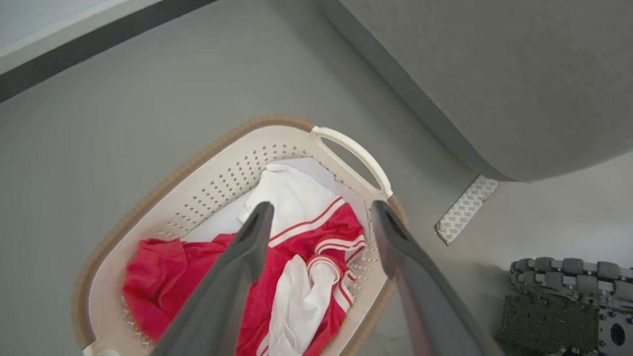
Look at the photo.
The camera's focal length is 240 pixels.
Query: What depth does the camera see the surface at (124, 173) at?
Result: 38.2 centimetres
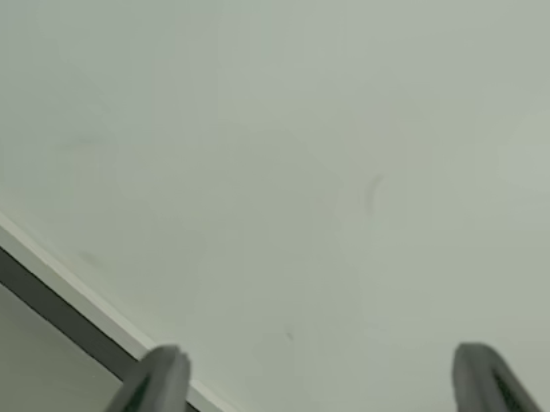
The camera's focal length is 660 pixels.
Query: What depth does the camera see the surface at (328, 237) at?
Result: 62.3 centimetres
